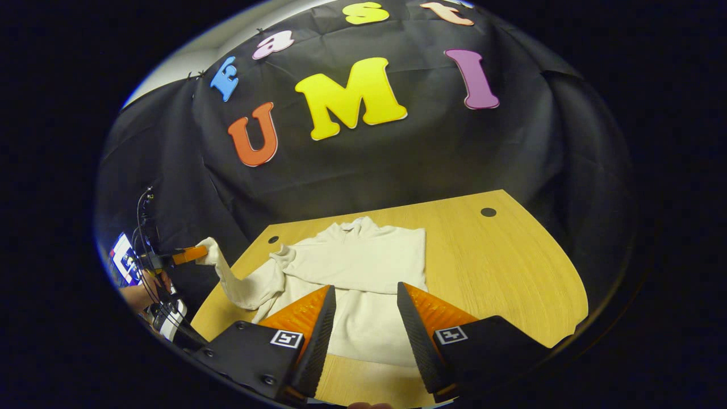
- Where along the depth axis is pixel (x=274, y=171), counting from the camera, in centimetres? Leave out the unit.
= 73.0
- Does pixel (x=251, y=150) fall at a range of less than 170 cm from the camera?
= Yes
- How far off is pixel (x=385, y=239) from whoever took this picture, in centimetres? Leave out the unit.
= 53.0
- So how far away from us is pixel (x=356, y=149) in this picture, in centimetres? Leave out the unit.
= 62.4
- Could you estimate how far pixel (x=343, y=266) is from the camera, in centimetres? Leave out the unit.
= 46.8
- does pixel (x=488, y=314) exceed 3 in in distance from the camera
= Yes
